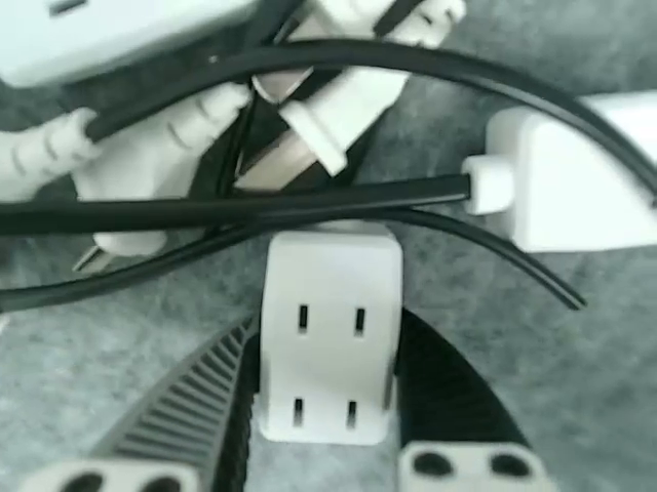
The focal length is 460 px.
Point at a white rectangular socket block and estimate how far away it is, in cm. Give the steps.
Location: (332, 302)
Edge pixels: (326, 442), (335, 225)
Apparent size = √((335 - 326)² + (442 - 225)²) = 217 px
Real size ≈ 5.2 cm
Distance = focal length · real size / apparent size = 460 · 5.2 / 217 = 11.0 cm
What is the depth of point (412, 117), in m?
0.11
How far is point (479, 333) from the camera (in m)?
0.13
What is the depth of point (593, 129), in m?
0.10
